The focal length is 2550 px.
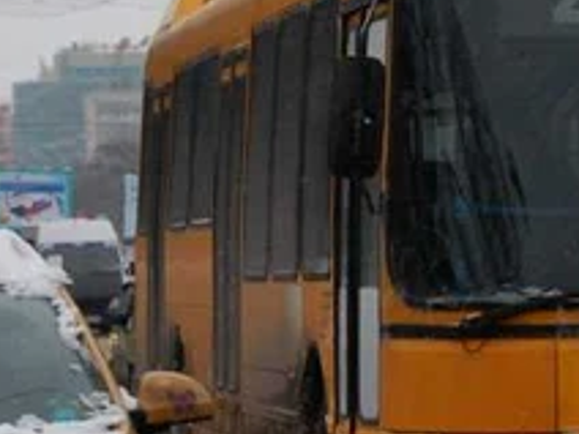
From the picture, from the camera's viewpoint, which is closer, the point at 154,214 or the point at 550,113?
the point at 550,113

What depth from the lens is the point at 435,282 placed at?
412 inches

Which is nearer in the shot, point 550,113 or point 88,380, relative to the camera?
point 88,380

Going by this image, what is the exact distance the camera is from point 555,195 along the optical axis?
34.5ft

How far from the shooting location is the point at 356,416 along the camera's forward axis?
11.1 m

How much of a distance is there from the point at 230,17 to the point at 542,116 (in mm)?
4588

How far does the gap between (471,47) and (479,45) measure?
0.04 metres

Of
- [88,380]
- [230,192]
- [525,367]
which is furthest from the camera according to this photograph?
[230,192]

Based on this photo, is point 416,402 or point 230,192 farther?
point 230,192

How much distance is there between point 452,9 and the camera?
10.6 meters

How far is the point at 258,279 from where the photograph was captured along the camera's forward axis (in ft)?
44.4

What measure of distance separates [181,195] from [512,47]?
5.92m

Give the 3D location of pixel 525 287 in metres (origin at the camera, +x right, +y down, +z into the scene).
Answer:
(0.96, 0.29, 10.41)

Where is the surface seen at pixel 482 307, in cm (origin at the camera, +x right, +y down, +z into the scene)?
(78, 37, 1040)

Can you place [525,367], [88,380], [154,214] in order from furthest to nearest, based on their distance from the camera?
[154,214] > [525,367] > [88,380]

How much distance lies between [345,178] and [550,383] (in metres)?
1.49

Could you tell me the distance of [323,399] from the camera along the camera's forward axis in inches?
468

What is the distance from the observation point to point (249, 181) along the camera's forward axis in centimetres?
1388

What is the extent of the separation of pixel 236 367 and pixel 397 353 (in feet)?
12.7

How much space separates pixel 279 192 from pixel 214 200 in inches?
79.6

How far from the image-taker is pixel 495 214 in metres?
10.5

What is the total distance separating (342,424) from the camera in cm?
1131

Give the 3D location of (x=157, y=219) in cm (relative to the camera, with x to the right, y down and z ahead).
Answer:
(-90, 2, 1741)
